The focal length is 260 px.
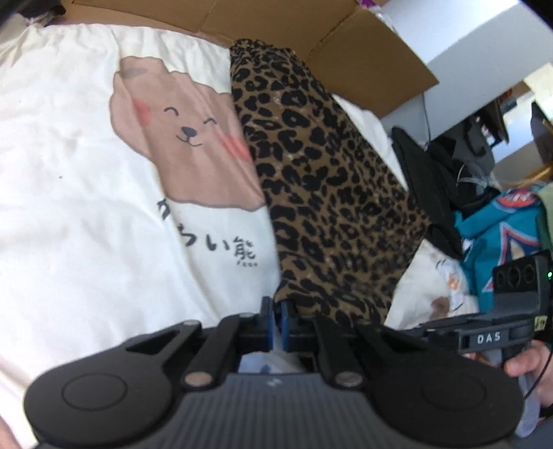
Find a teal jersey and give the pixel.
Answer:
(498, 235)

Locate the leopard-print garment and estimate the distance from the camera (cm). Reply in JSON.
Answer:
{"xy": [321, 180], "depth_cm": 26.3}

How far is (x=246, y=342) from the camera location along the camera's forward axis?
0.095m

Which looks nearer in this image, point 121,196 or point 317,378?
point 317,378

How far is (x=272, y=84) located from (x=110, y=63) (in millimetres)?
182

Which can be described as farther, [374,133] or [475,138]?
[475,138]

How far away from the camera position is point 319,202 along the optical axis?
0.841 feet

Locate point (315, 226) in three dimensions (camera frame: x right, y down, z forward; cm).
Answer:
(3.9, -1.5, 23.1)

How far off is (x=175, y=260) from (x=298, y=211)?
115 mm

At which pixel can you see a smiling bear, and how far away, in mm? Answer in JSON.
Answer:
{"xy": [180, 138], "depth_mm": 194}

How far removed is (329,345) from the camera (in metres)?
0.076

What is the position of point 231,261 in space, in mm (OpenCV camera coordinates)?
(-30, 13, 180)

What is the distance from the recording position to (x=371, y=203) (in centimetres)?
30.0

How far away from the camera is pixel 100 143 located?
5.95 inches

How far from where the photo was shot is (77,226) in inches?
4.97

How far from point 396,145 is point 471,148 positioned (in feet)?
1.901

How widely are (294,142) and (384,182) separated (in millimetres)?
192

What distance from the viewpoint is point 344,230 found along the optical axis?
258 mm

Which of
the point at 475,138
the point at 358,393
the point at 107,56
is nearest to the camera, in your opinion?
the point at 358,393

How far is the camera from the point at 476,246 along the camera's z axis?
1.597ft

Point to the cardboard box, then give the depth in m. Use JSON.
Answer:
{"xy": [346, 45], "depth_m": 0.378}
